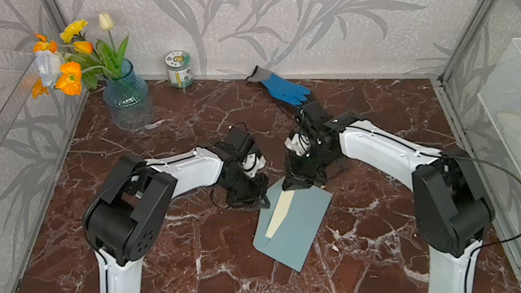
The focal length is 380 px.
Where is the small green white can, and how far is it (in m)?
(180, 71), 1.158 m
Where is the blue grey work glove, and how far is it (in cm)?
(279, 88), 117.6 cm
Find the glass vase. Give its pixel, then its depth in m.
(127, 97), 1.015 m
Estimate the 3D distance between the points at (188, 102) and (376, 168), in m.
0.682
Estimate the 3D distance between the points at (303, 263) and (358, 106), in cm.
52.6
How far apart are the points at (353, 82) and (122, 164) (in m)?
0.877
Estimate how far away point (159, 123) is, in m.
1.123
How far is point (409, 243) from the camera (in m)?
0.889
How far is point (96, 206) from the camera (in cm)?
53.0
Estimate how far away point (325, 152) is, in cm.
73.5
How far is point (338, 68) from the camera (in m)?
1.260
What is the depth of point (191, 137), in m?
1.088
